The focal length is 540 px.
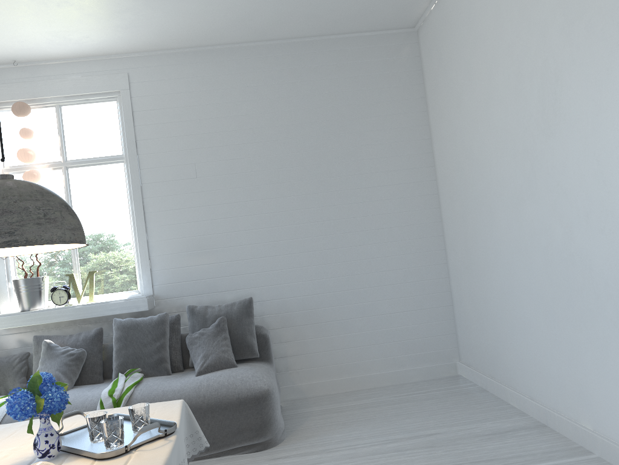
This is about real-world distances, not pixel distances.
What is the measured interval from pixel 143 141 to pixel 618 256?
14.3 ft

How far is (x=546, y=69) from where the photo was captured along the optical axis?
11.0 feet

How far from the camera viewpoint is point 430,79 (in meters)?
5.49

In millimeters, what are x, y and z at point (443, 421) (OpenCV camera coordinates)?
(1055, 1407, 4223)

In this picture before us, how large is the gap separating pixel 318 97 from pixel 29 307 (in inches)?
138

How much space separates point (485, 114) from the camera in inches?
170

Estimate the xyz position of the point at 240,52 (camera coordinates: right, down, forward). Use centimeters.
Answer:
(-72, -196, 556)

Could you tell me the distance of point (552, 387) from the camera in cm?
375

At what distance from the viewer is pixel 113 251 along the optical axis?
546 centimetres

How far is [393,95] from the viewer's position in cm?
567

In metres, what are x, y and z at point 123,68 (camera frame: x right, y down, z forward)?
(-1.89, -1.77, 5.46)

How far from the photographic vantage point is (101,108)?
18.0 ft

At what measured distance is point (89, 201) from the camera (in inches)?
215

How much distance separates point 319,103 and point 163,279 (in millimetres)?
2417

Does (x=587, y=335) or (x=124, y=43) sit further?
(x=124, y=43)

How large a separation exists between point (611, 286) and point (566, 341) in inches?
26.4

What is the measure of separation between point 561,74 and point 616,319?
1.47 m

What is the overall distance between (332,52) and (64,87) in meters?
2.75

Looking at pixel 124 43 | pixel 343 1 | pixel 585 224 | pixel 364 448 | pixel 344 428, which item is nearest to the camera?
pixel 585 224

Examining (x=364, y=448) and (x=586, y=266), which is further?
(x=364, y=448)

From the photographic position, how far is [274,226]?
5525mm

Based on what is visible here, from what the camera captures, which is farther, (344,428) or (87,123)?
(87,123)

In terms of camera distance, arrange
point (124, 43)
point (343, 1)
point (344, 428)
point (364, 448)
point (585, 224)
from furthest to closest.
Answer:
1. point (124, 43)
2. point (343, 1)
3. point (344, 428)
4. point (364, 448)
5. point (585, 224)
